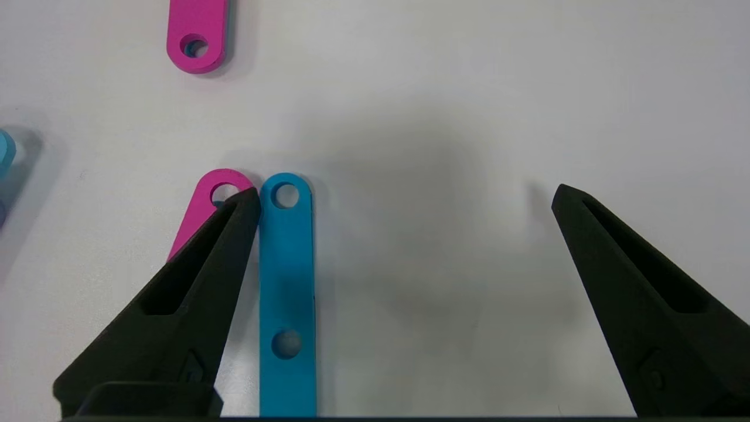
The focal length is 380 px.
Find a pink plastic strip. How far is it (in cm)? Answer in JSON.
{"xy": [196, 28], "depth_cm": 14.0}
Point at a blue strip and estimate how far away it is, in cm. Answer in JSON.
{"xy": [287, 274], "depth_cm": 13.2}
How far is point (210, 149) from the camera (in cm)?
14.4
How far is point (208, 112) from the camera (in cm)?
14.7
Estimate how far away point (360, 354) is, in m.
0.14
